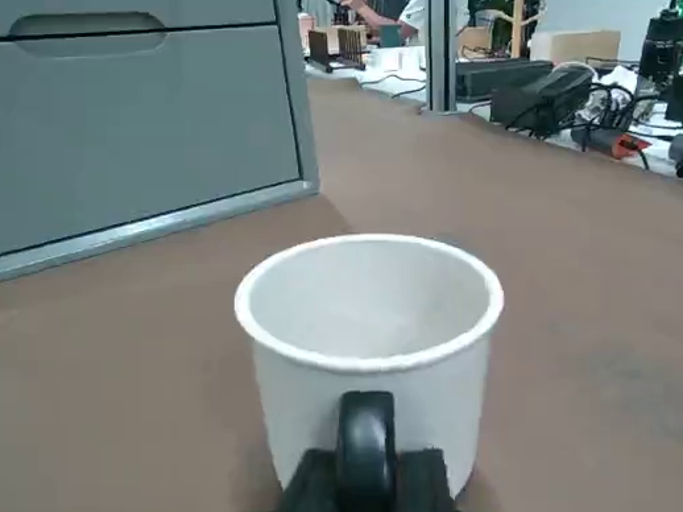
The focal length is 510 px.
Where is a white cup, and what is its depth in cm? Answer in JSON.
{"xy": [356, 312], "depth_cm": 23.3}
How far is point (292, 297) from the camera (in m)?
0.21
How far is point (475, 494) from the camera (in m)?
0.21
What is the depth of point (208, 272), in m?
0.40
